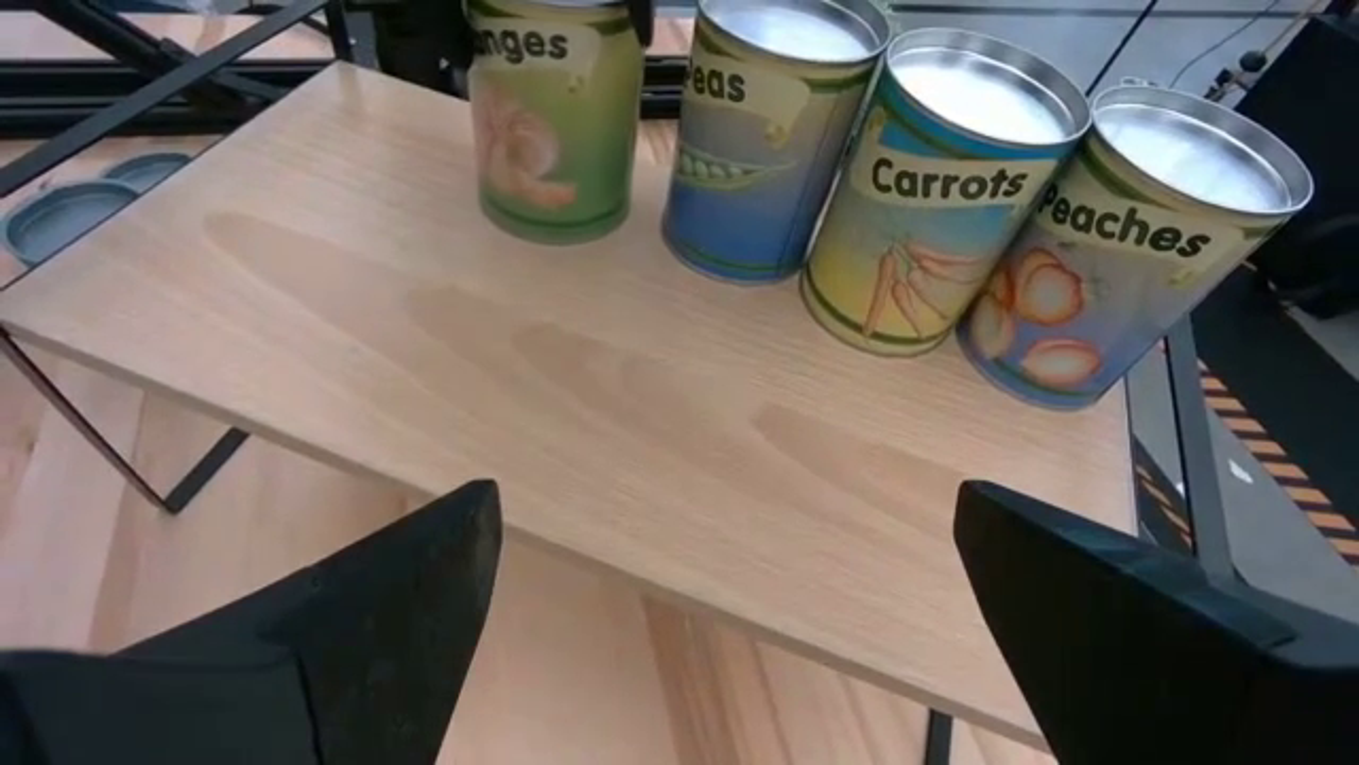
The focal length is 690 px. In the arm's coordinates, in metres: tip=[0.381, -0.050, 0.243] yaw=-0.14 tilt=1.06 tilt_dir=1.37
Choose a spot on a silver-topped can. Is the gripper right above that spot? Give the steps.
Silver-topped can: at (979, 115)
Going straight down, the gripper lands at: (666, 695)
Offset right in the picture ≈ 0.082 m
Offset up in the picture ≈ 0.142 m
Picture right, in the arm's axes = (cos(yaw), sin(yaw)) = (cos(-0.14), sin(-0.14)) = (0.990, -0.140)
Picture up, in the arm's axes = (-sin(yaw), cos(yaw)) = (0.140, 0.990)
Move = offset right * picture right + offset up * picture up = 0.082 * (0.990, -0.140) + 0.142 * (0.140, 0.990) = (0.101, 0.129) m
Target = tip + move = (0.381, -0.050) + (0.101, 0.129) = (0.482, 0.079) m
Distance to move = sqrt(0.101^2 + 0.129^2) = 0.164 m
Lined up (within 0.02 m)? 0.164 >= 0.02, so no
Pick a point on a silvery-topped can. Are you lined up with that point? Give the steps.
Silvery-topped can: at (555, 75)
Going straight down, the gripper lands at: (666, 695)
Offset right in the picture ≈ -0.051 m
Offset up in the picture ≈ 0.173 m
Picture right, in the arm's axes = (cos(yaw), sin(yaw)) = (cos(-0.14), sin(-0.14)) = (0.990, -0.140)
Picture up, in the arm's axes = (-sin(yaw), cos(yaw)) = (0.140, 0.990)
Move = offset right * picture right + offset up * picture up = -0.051 * (0.990, -0.140) + 0.173 * (0.140, 0.990) = (-0.026, 0.178) m
Target = tip + move = (0.381, -0.050) + (-0.026, 0.178) = (0.355, 0.128) m
Distance to move = sqrt((-0.026)^2 + 0.178^2) = 0.180 m
Lined up (within 0.02 m)? 0.180 >= 0.02, so no
